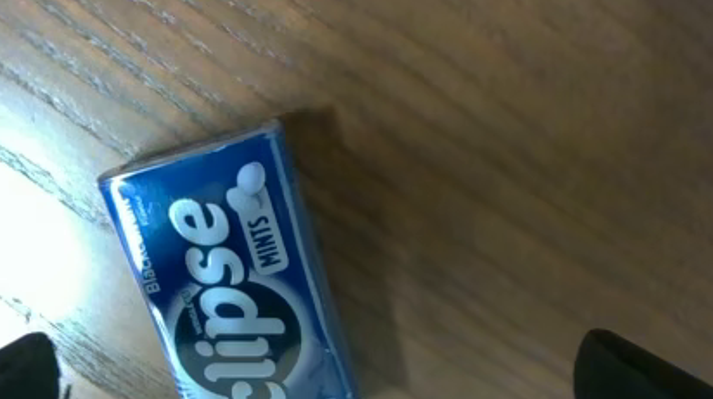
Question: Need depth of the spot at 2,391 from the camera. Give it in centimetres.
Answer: 7.6 centimetres

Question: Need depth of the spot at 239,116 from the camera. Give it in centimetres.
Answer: 13.0 centimetres

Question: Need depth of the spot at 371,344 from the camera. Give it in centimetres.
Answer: 14.6 centimetres

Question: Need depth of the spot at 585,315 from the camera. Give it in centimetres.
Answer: 15.0 centimetres

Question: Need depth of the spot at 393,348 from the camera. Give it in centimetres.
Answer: 14.6 centimetres

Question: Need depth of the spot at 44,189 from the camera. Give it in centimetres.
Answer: 12.9 centimetres

